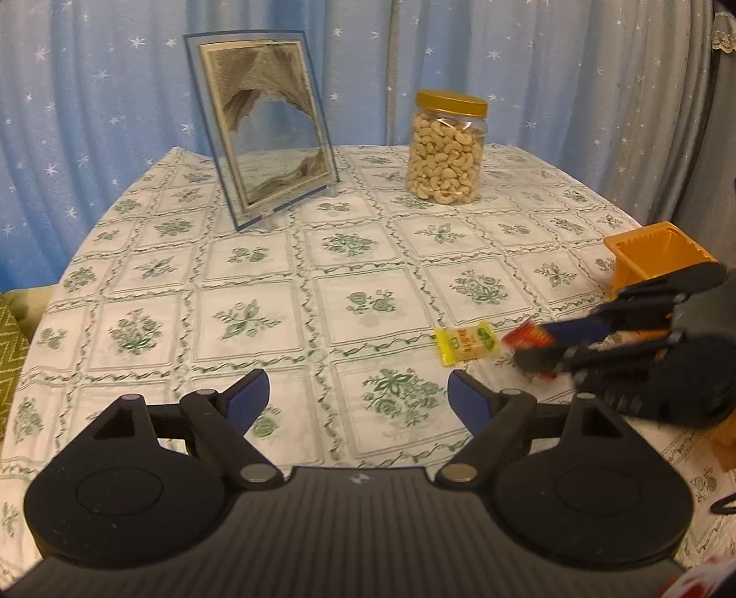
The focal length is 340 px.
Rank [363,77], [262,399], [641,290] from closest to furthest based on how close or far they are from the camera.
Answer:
[262,399]
[641,290]
[363,77]

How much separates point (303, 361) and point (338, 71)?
21.10 inches

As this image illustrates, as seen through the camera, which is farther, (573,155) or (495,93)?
(573,155)

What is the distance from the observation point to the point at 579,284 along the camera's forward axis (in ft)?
1.000

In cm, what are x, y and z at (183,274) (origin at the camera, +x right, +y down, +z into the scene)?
(-16.7, -1.6, 29.6)

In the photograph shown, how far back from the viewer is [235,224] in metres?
0.333

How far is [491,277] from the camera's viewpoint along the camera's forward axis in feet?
1.007

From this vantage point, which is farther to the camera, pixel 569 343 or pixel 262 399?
pixel 569 343

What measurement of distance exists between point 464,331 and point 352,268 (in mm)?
116

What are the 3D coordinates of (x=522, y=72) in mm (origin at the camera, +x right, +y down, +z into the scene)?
(365, -490, 594)

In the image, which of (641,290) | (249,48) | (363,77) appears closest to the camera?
(641,290)

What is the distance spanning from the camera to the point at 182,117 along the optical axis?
0.531 metres

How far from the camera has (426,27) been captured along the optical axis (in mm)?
538

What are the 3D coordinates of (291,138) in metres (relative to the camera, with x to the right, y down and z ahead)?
(-0.079, -0.179, 0.369)

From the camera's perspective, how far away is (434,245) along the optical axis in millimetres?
343

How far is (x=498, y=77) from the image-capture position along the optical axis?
2.003 feet

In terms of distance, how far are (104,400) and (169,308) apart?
0.327 ft

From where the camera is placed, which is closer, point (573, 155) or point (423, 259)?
point (423, 259)

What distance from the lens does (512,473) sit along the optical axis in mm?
56

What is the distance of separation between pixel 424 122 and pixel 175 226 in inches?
12.77

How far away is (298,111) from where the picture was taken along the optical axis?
36.8 centimetres

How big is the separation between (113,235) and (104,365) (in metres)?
0.219

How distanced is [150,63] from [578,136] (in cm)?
105.5
